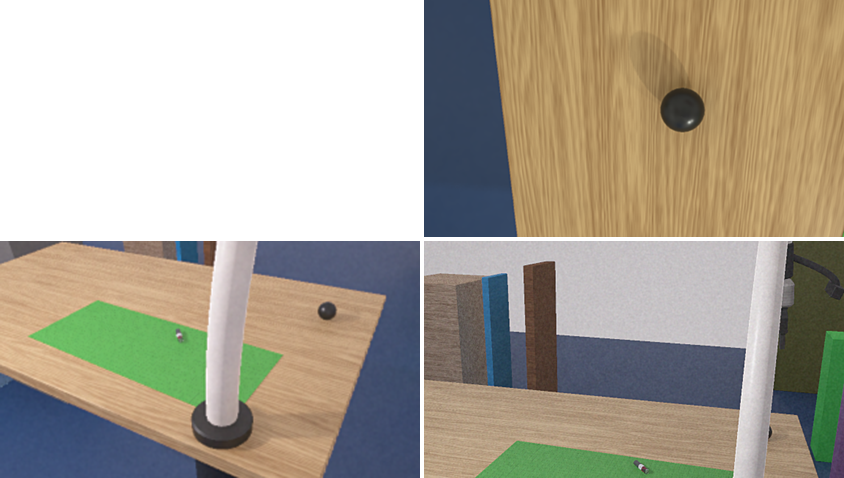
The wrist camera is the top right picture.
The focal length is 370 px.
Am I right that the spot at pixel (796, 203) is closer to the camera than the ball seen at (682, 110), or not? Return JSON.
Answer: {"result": false}
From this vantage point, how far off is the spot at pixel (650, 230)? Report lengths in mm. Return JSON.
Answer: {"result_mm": 402}
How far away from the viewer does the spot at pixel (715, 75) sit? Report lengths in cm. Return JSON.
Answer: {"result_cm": 33.6}
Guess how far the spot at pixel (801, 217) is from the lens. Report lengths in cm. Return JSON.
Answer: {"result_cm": 37.2}
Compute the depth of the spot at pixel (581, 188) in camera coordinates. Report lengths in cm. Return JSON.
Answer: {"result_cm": 39.7}
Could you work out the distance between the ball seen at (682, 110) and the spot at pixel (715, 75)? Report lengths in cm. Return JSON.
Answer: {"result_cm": 5.3}
